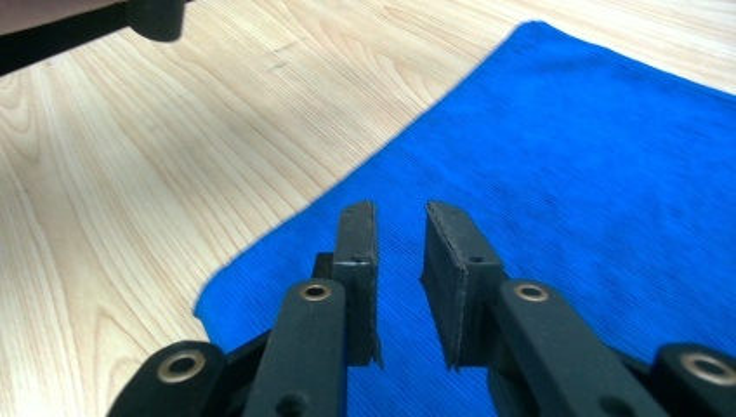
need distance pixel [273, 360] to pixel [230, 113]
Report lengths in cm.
Around 23.8 centimeters.

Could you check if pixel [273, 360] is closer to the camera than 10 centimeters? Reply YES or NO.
YES.

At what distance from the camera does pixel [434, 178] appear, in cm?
Looks like 20.7 centimeters.

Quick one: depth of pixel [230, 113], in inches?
About 10.2 inches from the camera.

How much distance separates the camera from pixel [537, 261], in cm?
Roughly 17.2 centimeters.

